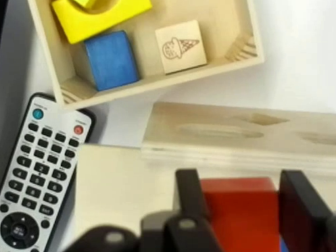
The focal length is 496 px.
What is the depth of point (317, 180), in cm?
23.7
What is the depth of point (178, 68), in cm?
33.6
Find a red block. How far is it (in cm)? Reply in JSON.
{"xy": [243, 239], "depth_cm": 16.3}
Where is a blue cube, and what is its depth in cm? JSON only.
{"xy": [111, 60], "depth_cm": 34.9}
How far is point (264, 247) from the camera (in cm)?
16.3
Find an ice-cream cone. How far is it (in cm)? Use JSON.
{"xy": [184, 45], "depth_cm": 33.2}
